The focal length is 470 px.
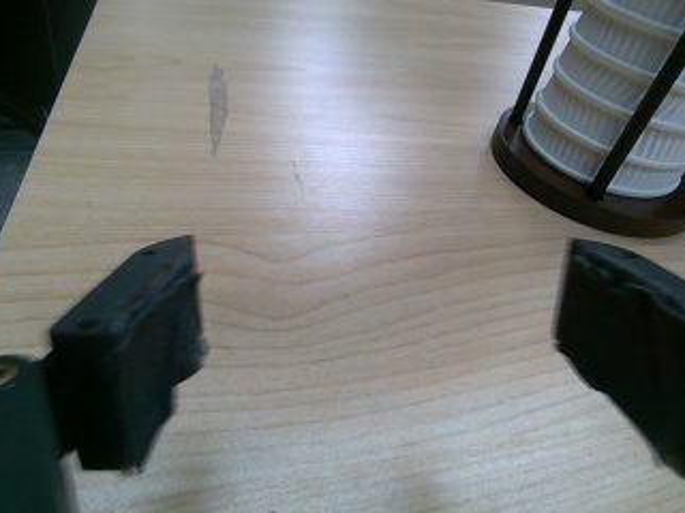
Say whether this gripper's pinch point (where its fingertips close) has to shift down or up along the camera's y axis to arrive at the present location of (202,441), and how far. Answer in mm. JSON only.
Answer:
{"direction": "down", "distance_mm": 39}

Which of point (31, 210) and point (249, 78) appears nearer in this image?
point (31, 210)

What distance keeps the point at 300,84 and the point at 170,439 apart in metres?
0.213

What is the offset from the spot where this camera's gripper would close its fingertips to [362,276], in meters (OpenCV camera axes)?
(0.000, 0.000, 0.053)

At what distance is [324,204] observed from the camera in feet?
0.633

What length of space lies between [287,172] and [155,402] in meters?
0.143

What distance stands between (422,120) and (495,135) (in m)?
0.040

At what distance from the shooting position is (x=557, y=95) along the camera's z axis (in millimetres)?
217

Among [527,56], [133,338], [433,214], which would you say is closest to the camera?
[133,338]

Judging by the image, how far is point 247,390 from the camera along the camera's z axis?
12.8 cm

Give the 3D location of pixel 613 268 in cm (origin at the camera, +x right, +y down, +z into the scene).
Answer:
(4.8, 0.2, 8.2)

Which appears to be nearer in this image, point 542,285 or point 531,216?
point 542,285

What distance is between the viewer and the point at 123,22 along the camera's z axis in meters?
0.291

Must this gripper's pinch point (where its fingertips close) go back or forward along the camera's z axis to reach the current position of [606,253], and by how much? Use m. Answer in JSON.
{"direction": "back", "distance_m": 0.026}

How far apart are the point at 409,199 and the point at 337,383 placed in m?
0.099

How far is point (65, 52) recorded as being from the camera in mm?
1146

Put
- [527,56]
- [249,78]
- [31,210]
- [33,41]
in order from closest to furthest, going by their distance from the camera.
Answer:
[31,210] < [249,78] < [527,56] < [33,41]

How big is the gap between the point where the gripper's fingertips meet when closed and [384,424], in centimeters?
4.1

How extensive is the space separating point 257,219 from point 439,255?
0.236 feet

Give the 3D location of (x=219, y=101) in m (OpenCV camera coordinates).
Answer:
(-0.064, -0.080, 0.239)

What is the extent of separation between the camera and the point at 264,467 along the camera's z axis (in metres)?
0.114

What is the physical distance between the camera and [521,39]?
398mm

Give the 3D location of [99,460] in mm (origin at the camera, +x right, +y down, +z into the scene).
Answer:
(-36, 31, 68)

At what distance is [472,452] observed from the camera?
0.127 meters

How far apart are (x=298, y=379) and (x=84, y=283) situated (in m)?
0.075

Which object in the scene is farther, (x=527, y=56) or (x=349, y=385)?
(x=527, y=56)

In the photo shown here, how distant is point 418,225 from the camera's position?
0.193 m
